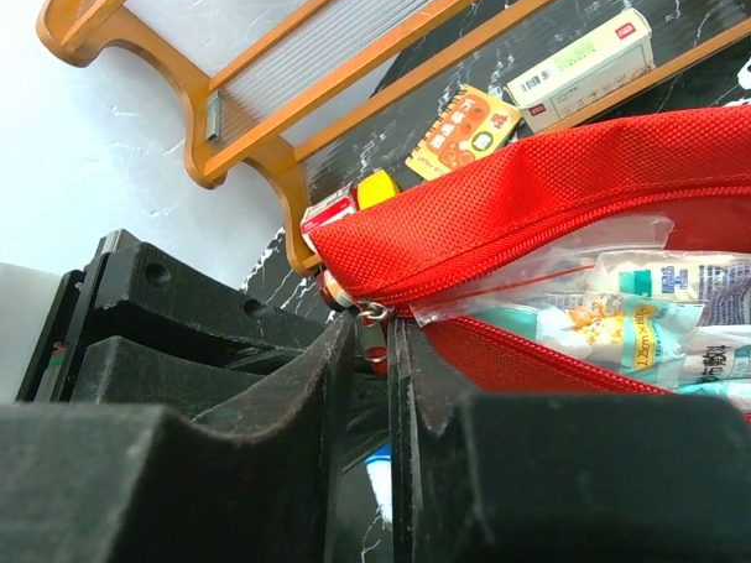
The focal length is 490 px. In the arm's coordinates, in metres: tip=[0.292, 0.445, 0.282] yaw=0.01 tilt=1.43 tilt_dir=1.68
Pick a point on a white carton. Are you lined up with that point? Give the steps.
White carton: pixel (614, 55)
Spot straight below the gripper: (370, 325)
Offset right in the image ≈ 0.096 m
Offset up in the image ≈ 0.276 m
Image right, in the arm's axes = (cos(yaw), sin(yaw)) = (cos(0.01), sin(0.01)) = (1.000, 0.010)
Image up, in the arm's axes = (-sin(yaw), cos(yaw)) = (-0.010, 1.000)
Move = offset right * image right + offset up * image up = 0.096 * (1.000, 0.010) + 0.276 * (-0.010, 1.000) = (0.093, 0.277) m
New position = tip + move = (0.292, 0.445) + (0.093, 0.277) = (0.385, 0.722) m
Length of the move = sqrt(0.093^2 + 0.277^2) = 0.292 m
Lined up (within 0.02 m)? 0.292 >= 0.02, so no
